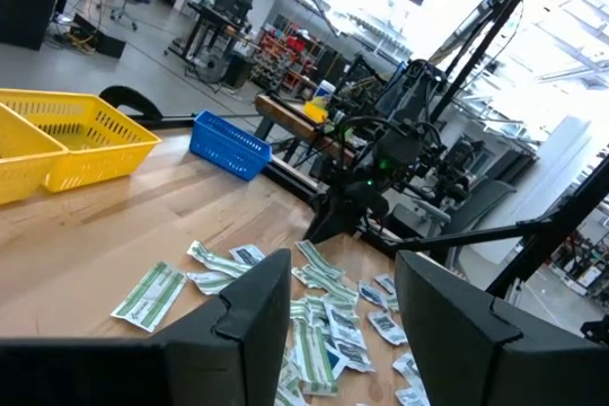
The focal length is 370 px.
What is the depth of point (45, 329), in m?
0.24
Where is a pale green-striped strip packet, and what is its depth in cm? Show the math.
Location: (143, 308)
Endpoints: (136, 286), (167, 309)
Size in pixels = √((167 - 136)² + (309 - 286)²) = 39 px
Actual size ≈ 3.4 cm
Distance = focal length × actual size / size in pixels = 370 × 3.4 / 39 = 32.3 cm
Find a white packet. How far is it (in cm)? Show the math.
Location: (389, 328)
Endpoints: (373, 312), (401, 343)
Size in pixels = √((401 - 373)² + (343 - 312)²) = 42 px
Actual size ≈ 5.3 cm
Distance = focal length × actual size / size in pixels = 370 × 5.3 / 42 = 46.7 cm
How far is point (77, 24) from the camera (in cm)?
337.7
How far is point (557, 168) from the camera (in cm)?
341.4
